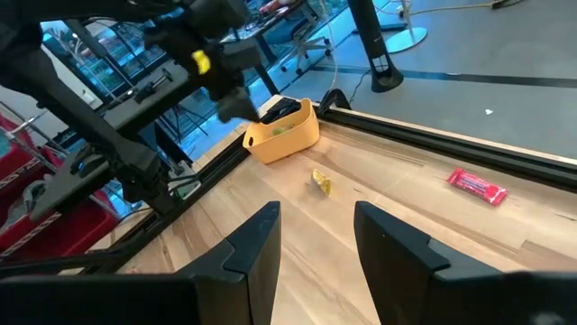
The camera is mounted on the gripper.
To bring the red candy at x=462, y=180 toward the yellow candy at x=321, y=180, should the gripper drag it rightward in the image?
Answer: No.
If a line-scan sensor read this frame column by column starting from the right edge, which would it capture first, the red candy at x=462, y=180 or the yellow candy at x=321, y=180?
Answer: The red candy.
